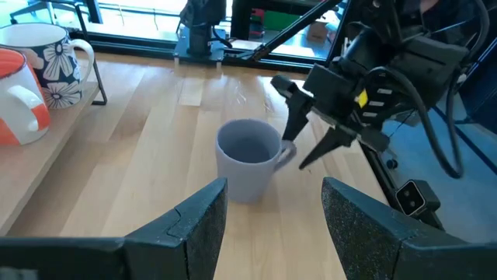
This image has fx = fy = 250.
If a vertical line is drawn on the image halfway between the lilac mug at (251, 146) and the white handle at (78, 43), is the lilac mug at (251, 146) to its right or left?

Right

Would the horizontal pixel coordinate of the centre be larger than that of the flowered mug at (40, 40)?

Yes

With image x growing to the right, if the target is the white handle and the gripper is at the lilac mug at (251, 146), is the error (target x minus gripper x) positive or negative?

Negative

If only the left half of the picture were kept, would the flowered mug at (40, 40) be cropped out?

No

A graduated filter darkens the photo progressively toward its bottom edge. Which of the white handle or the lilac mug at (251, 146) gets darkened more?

The lilac mug

